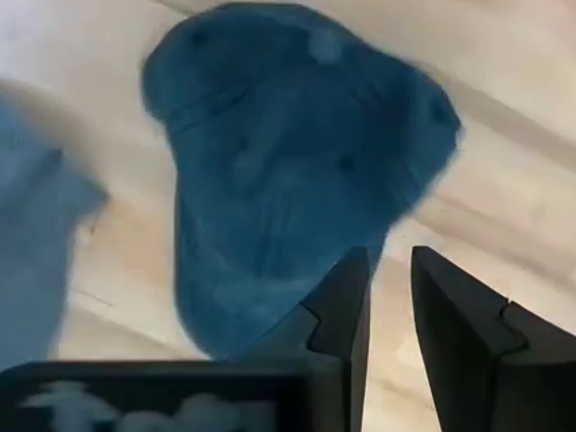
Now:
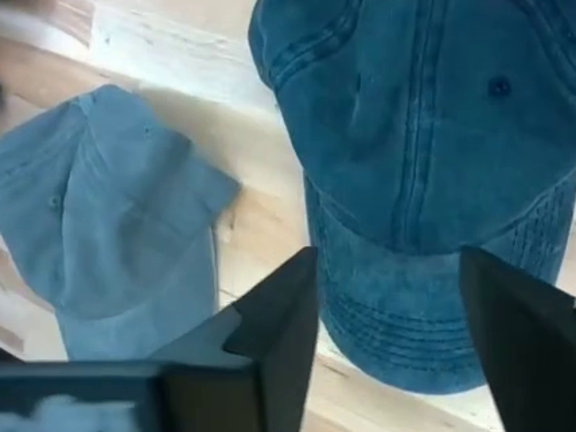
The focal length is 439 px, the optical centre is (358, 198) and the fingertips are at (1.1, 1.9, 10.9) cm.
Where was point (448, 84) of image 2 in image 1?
[317, 155]
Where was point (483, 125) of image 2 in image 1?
[337, 188]
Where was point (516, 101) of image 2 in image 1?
[357, 174]
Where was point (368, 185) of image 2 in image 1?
[241, 223]
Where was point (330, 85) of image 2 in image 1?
[218, 138]
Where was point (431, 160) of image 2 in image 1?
[291, 210]
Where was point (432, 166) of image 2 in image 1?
[292, 214]
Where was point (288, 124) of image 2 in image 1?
[179, 164]
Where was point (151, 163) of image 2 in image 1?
[17, 175]
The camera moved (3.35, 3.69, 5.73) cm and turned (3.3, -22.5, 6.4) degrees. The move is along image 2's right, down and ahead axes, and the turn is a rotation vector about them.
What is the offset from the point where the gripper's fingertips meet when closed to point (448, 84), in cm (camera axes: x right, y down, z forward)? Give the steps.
Match in image 1: (317, 155)
Lens distortion: small
With the camera's turn undone = (317, 155) rotated by (-3.3, 22.5, -6.4) degrees = (490, 175)
Parallax in y = 175 − 84 = 91 px
Pixels from centre = 175 − 198 = -23 px
Depth = (focal length × move down − pixels from centre × move ahead) ÷ parallax = (439 × 3.69 − (-23) × 5.73) ÷ 91 = (1619.91 − (-131.79)) ÷ 91 = 1751.7 ÷ 91 = 19.2 cm
Right of the camera = (x − centre x) × depth ÷ focal length = (448 − 358) × 19.2 ÷ 439 = 3.9 cm
Down from the camera = (y − centre y) × depth ÷ focal length = (84 − 198) × 19.2 ÷ 439 = -5.0 cm
Offset = (right, down, depth) − fingertips = (3.9, -5.0, 19.2) − (1.1, 1.9, 10.9) = (2.8, -6.9, 8.3) cm
Between the fingers? no
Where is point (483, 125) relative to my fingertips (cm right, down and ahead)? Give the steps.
Match in image 1: (337, 188)
Lens distortion: small
With the camera's turn undone = (337, 188) rotated by (-3.3, 22.5, -6.4) degrees = (516, 206)
Parallax in y = 206 − 125 = 81 px
Pixels from centre = 206 − 198 = 8 px
Depth = (focal length × move down − pixels from centre × move ahead) ÷ parallax = (439 × 3.69 − 8 × 5.73) ÷ 81 = (1619.91 − 45.84) ÷ 81 = 1574.07 ÷ 81 = 19.4 cm
Right of the camera = (x − centre x) × depth ÷ focal length = (483 − 358) × 19.4 ÷ 439 = 5.5 cm
Down from the camera = (y − centre y) × depth ÷ focal length = (125 − 198) × 19.4 ÷ 439 = -3.2 cm
Offset = (right, down, depth) − fingertips = (5.5, -3.2, 19.4) − (1.1, 1.9, 10.9) = (4.4, -5.1, 8.5) cm
Between the fingers? no
